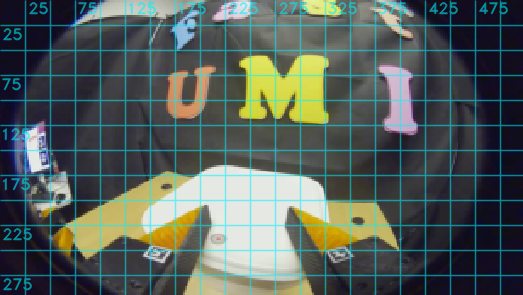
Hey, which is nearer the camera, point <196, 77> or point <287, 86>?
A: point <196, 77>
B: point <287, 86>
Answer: B
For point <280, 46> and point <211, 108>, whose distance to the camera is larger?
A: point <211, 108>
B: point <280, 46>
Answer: A
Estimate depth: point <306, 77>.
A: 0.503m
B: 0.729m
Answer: A
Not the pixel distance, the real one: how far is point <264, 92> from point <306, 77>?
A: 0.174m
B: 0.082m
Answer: A
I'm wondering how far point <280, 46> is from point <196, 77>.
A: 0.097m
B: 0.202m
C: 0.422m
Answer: C
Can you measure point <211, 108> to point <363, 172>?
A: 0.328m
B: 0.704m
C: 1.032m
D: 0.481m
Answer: B
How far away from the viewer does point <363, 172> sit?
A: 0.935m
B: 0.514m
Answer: B
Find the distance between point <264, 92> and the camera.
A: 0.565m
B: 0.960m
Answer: A
